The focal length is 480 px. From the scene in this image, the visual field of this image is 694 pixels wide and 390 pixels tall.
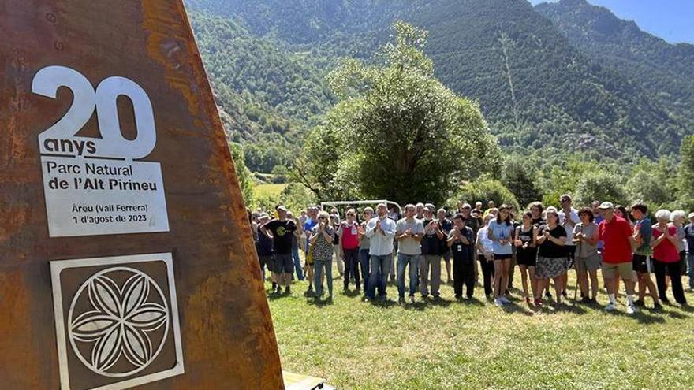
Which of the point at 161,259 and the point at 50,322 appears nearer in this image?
the point at 50,322

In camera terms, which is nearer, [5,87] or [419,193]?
[5,87]

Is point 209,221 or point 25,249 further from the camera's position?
point 209,221

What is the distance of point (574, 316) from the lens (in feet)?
28.0

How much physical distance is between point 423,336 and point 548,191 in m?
69.7

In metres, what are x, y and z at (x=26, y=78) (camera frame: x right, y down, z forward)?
(-1.19, -0.43, 1.77)

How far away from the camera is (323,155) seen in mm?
43125

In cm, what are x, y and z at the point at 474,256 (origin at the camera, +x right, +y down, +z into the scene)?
(297, 143, 1111)

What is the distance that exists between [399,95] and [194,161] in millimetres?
28603

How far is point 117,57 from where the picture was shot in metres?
2.07

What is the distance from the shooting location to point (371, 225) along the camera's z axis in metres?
10.5

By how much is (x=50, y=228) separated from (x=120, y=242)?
252 millimetres

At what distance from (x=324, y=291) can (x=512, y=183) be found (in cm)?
5794

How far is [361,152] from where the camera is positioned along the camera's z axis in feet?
100

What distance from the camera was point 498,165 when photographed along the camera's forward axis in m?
46.5

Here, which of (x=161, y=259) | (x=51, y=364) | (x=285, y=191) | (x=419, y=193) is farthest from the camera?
(x=285, y=191)

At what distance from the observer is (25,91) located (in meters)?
1.76

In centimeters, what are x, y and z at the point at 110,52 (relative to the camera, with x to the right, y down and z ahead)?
(-102, -61, 205)

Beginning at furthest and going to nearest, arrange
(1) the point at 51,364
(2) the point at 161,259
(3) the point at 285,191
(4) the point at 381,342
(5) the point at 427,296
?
1. (3) the point at 285,191
2. (5) the point at 427,296
3. (4) the point at 381,342
4. (2) the point at 161,259
5. (1) the point at 51,364

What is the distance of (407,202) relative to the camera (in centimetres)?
2934

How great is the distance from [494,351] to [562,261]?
11.1ft

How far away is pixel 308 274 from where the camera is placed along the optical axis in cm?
1221

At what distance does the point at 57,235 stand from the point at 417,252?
8.91m
